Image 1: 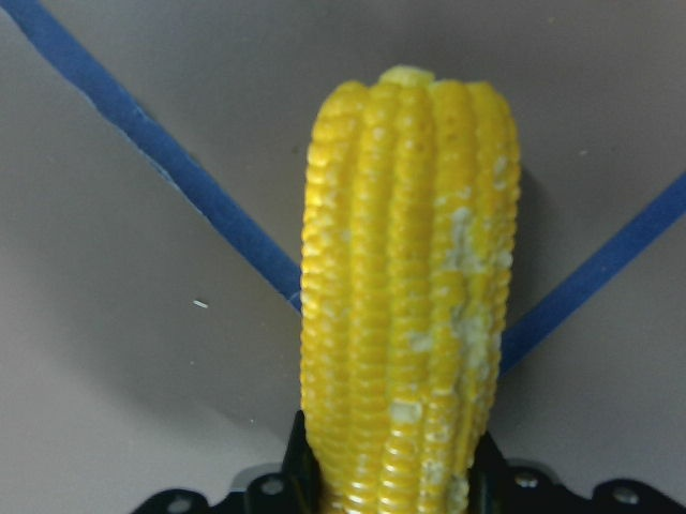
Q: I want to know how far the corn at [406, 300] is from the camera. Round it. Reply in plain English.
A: Close to 0.10 m.
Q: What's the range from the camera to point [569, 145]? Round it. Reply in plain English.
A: About 0.15 m from the camera.
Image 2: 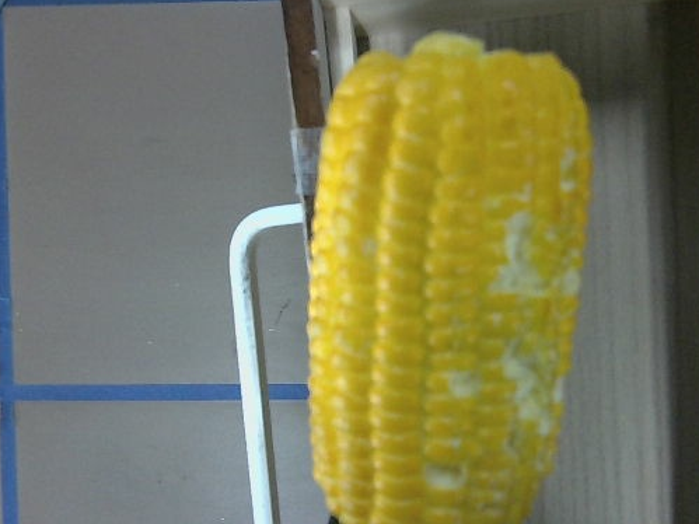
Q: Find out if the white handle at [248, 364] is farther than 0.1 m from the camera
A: yep
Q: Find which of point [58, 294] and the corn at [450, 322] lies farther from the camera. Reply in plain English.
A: Point [58, 294] is deeper.
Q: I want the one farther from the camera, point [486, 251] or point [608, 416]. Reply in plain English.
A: It would be point [608, 416].
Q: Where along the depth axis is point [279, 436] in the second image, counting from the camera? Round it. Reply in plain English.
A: Maybe 0.40 m.
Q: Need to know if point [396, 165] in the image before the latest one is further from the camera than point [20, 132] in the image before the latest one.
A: nope
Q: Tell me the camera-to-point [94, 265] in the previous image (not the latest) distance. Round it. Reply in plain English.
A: The camera is 0.15 m from point [94, 265] in the previous image (not the latest).
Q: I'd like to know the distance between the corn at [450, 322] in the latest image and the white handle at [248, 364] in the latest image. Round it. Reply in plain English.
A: Around 0.16 m.
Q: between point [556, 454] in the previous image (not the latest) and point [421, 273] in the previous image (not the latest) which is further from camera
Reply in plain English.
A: Point [556, 454] in the previous image (not the latest) is more distant.
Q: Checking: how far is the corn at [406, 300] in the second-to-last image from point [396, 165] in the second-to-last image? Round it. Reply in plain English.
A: Roughly 0.03 m.
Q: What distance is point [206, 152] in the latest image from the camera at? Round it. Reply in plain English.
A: The depth is 0.40 m.
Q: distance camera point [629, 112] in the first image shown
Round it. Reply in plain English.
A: Maybe 0.15 m.
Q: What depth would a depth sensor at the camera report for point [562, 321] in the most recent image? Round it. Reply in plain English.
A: I'd estimate 0.11 m.
